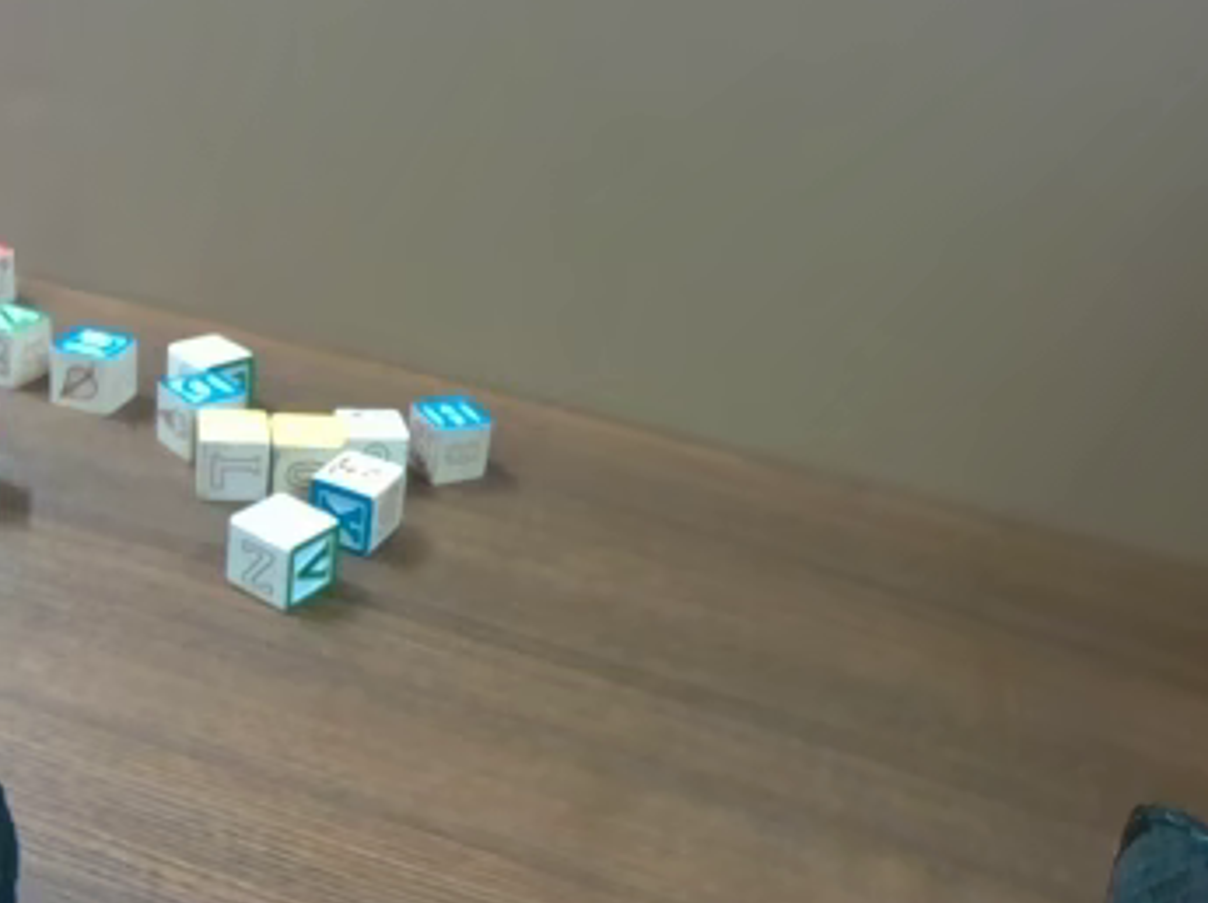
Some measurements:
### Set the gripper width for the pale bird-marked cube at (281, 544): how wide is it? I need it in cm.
4.0 cm.

